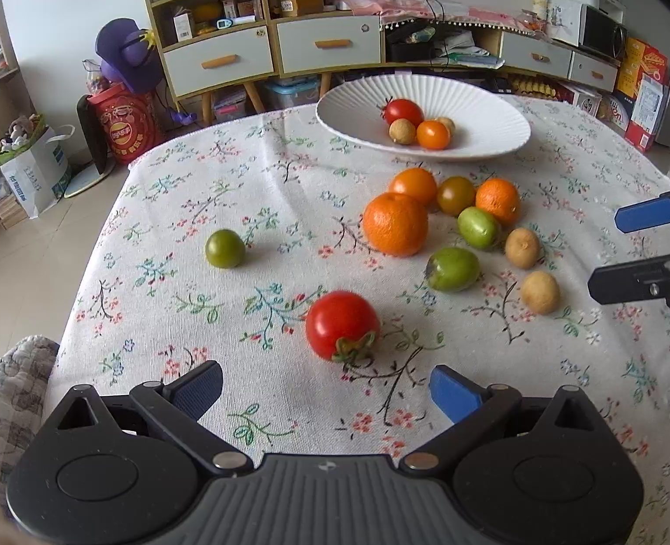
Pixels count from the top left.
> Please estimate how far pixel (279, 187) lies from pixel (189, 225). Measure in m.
0.083
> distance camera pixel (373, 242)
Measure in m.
0.204
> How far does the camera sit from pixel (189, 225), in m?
0.254
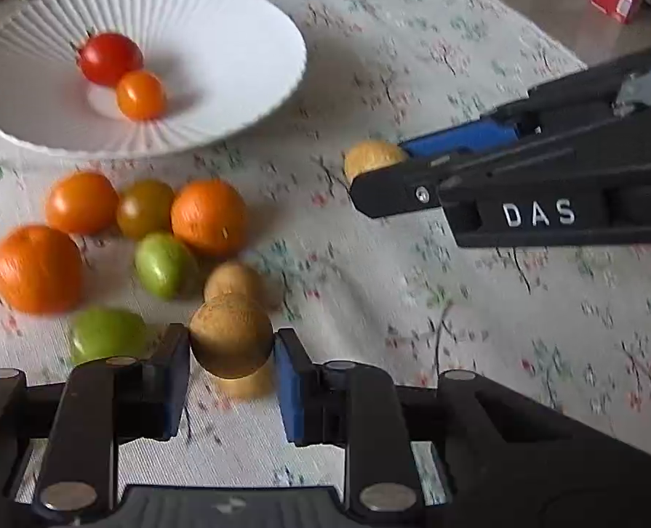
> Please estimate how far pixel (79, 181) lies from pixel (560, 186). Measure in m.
0.219
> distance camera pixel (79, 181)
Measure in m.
0.245
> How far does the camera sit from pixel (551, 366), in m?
0.263
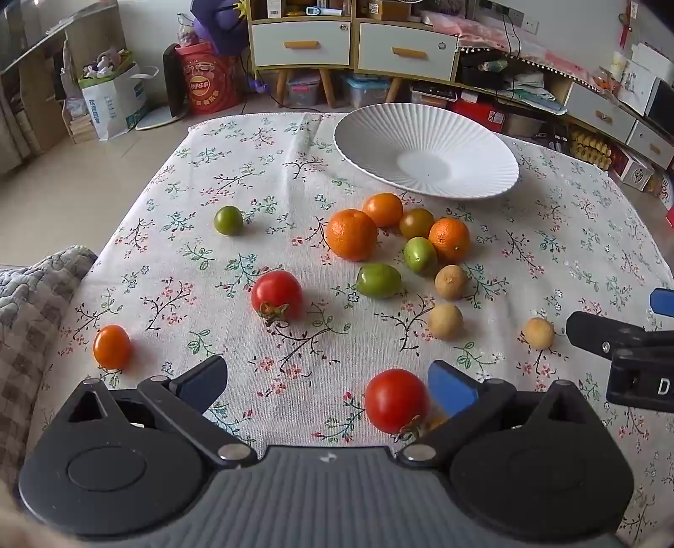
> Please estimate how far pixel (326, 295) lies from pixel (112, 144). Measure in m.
1.513
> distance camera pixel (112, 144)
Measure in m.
1.119
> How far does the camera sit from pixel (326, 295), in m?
0.247
